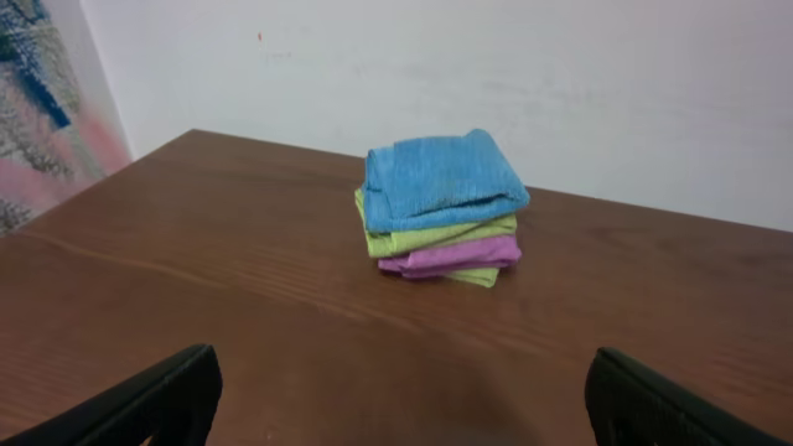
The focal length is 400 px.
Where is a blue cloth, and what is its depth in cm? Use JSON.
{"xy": [441, 179], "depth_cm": 41.8}
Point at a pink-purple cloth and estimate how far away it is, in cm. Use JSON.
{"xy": [493, 252], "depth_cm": 43.4}
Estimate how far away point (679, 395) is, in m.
0.069
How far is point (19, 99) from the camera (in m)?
0.682
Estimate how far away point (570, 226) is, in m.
0.584
